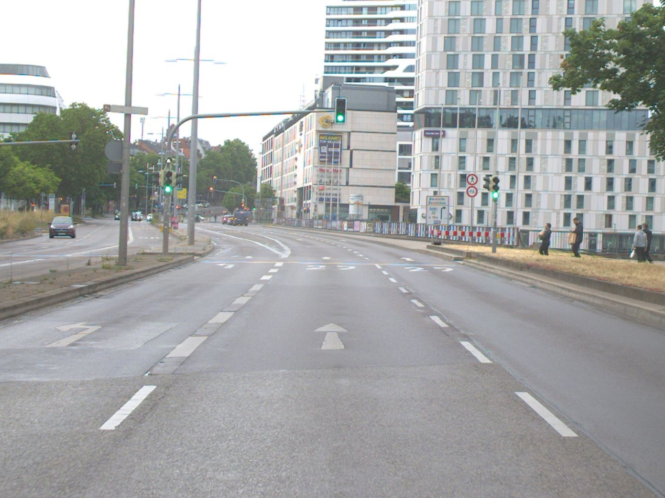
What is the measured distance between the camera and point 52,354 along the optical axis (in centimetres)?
1820

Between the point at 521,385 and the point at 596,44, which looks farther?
the point at 596,44

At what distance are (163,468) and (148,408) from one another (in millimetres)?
3020

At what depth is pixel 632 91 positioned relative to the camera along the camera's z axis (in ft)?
146

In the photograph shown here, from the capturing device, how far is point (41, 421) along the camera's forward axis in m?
12.2

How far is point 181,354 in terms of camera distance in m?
18.3

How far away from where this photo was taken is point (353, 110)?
201 feet

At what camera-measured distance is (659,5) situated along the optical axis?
43.0 metres

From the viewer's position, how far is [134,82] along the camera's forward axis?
4426 centimetres

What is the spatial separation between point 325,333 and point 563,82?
964 inches

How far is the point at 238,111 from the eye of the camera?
61.6 meters

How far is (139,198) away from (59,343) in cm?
2530

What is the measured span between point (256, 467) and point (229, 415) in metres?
2.75

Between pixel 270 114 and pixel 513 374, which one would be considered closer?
pixel 513 374

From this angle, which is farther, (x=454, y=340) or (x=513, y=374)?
(x=454, y=340)

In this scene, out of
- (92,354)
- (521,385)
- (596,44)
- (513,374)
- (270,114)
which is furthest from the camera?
(270,114)

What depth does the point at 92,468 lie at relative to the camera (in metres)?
10.2

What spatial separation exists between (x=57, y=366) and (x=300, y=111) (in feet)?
149

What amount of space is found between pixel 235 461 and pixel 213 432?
4.22 ft

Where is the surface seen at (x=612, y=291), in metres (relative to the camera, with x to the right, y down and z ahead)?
(5.61, 0.85, 32.79)

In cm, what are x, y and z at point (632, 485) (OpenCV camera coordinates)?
(181, 142, 985)

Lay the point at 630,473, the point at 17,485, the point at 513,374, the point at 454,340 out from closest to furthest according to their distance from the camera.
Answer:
the point at 17,485 → the point at 630,473 → the point at 513,374 → the point at 454,340

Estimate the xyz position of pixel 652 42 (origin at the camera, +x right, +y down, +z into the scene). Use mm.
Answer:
(8259, -5289, 42170)
